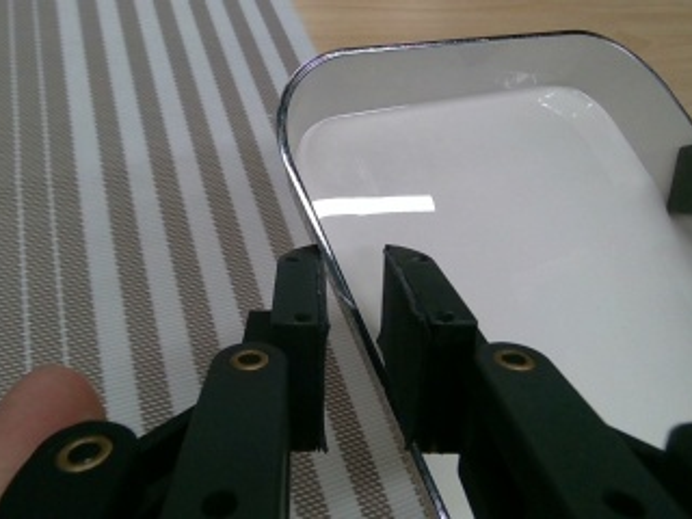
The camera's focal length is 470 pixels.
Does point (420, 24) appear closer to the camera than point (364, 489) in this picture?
No
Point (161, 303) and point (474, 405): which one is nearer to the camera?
I'd say point (474, 405).
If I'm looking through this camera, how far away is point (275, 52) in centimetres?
29 centimeters.
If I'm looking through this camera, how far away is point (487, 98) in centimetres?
Estimated at 20 centimeters.
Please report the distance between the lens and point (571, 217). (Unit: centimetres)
About 19 centimeters from the camera.
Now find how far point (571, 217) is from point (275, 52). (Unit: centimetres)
Just about 20 centimeters.
